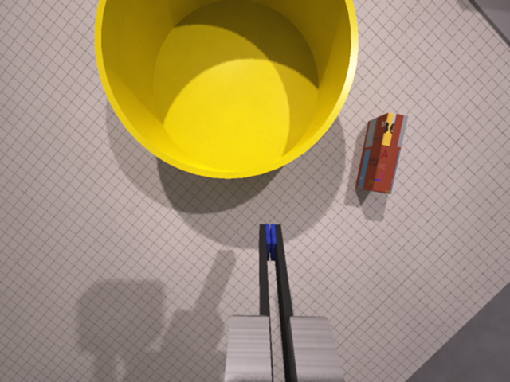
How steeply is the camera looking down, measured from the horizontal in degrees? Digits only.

85

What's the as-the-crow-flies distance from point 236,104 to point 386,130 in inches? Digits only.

4.8

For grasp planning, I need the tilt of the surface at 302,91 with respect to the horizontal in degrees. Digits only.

0

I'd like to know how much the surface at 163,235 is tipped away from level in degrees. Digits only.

0

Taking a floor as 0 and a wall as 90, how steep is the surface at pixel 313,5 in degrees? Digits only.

90

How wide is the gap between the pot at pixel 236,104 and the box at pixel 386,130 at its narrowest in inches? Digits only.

1.8

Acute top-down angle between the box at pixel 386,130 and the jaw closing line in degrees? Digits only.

82

